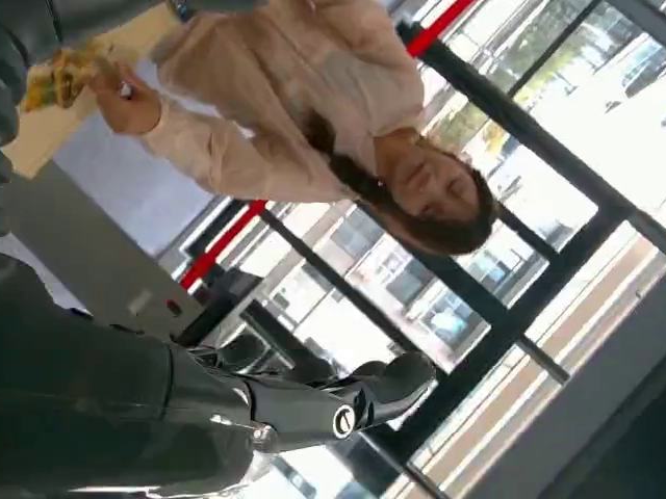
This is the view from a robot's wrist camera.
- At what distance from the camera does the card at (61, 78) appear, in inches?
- 21.5in
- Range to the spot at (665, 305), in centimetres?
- 295.0cm
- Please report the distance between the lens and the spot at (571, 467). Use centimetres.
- 282.8cm
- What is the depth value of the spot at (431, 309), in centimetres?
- 335.2cm
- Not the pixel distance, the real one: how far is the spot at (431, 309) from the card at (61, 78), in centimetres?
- 306.9cm
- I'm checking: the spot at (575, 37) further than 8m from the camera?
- no
